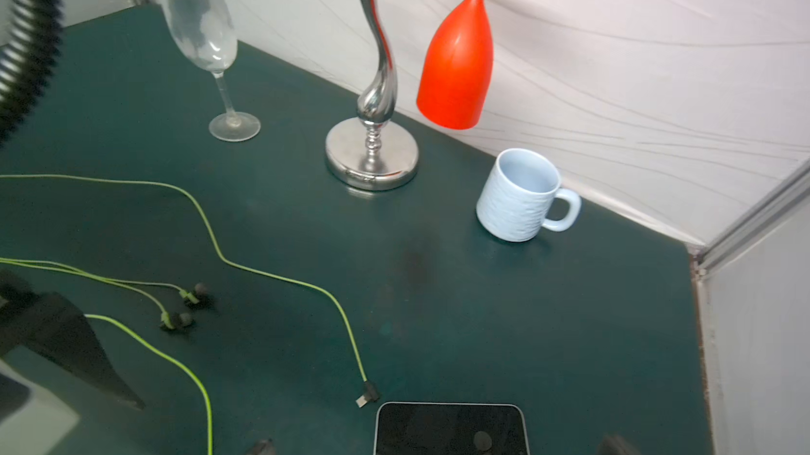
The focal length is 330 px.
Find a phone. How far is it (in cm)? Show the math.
Location: (445, 446)
Opposite edges: (374, 447), (528, 447)
Apparent size = 528 − 374 = 154 px
Real size ≈ 15.7 cm
Depth = focal length × real size ÷ apparent size = 330 × 15.7 ÷ 154 = 33.6 cm
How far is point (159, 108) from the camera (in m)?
0.52
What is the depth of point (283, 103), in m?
0.59
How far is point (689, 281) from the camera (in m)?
0.54
